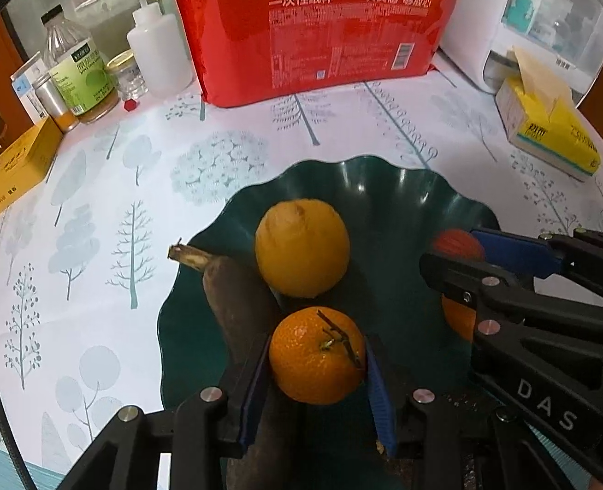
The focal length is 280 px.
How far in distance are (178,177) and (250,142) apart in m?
0.070

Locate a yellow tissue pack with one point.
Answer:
(550, 133)

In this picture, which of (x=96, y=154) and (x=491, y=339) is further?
(x=96, y=154)

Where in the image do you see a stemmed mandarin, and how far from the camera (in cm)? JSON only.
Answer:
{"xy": [317, 362], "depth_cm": 9.1}

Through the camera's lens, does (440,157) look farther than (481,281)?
Yes

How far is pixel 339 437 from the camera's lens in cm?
12.9

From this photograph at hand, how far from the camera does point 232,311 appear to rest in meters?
0.138

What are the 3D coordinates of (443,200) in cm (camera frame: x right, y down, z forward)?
(10.0, -3.3, 18.1)

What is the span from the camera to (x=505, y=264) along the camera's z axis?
121 millimetres

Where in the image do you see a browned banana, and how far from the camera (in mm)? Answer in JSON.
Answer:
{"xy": [241, 309], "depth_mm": 138}

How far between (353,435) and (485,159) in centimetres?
26.7

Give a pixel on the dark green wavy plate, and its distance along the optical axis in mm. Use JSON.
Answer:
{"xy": [370, 189], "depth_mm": 189}

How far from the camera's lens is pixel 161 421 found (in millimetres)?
65

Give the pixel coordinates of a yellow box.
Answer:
(15, 170)

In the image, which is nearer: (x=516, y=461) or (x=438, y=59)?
(x=516, y=461)

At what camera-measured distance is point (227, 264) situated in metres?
0.150

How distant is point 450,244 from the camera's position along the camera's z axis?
12.6 cm

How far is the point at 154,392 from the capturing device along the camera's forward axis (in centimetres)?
14.8

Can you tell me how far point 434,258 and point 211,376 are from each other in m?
0.130

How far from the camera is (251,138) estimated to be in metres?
0.243

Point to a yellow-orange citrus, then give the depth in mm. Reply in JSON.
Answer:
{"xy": [301, 247], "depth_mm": 133}

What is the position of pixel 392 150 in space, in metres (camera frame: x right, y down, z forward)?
(0.079, -0.085, 0.232)

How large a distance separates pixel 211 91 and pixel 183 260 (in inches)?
7.60
